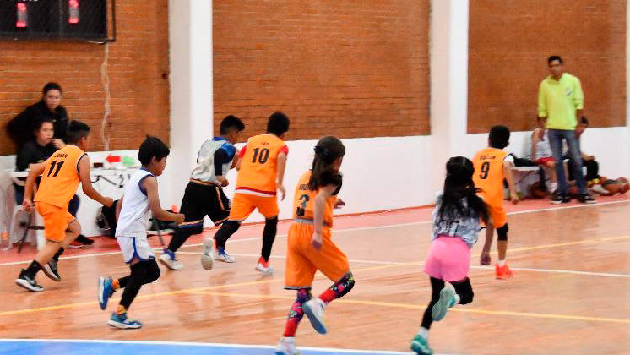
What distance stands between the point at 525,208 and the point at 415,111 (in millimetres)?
2465

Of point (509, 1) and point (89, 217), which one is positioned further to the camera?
point (509, 1)

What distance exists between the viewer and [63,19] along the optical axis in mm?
17235

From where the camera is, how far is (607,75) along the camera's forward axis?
25200 millimetres

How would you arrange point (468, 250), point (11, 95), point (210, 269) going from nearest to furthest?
point (468, 250) < point (210, 269) < point (11, 95)

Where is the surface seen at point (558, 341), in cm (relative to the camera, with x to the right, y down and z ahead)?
(182, 123, 989)

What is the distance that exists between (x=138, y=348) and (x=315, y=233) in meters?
1.69

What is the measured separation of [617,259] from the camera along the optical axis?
579 inches

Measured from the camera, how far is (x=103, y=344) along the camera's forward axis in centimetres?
993

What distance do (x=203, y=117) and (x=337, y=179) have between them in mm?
9546

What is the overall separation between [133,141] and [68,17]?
6.73ft

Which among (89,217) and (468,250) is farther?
(89,217)

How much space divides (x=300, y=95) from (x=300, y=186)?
417 inches

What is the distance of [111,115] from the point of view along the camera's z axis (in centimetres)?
1802

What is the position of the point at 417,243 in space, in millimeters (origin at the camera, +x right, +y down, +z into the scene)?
(1301, 843, 16666)

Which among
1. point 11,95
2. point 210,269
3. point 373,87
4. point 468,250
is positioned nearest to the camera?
point 468,250

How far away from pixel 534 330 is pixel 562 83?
13.0m

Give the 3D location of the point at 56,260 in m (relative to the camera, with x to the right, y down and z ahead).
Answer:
(-2.67, 0.86, 13.33)

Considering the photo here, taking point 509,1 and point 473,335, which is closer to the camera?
point 473,335

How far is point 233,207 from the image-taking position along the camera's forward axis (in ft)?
46.9

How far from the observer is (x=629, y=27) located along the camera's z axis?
2539cm

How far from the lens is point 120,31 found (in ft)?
59.4

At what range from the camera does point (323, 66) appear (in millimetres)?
20514
